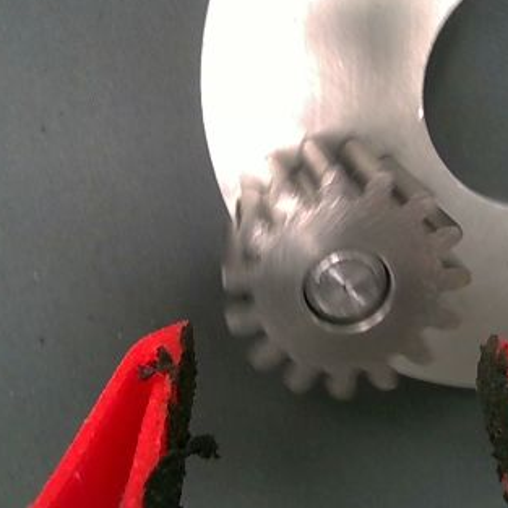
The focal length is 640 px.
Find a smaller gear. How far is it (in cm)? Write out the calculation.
Pixel: (346, 288)
Opposite edges: (256, 337), (428, 194)
Apparent size = √((428 − 256)² + (337 − 194)²) = 224 px
Real size ≈ 3.8 cm
Distance from the camera = focal length × real size ÷ apparent size = 640 × 3.8 ÷ 224 = 10.9 cm
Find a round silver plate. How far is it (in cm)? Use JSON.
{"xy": [284, 52], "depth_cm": 12.7}
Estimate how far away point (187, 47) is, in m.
0.130
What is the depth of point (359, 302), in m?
0.105
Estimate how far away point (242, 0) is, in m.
0.125
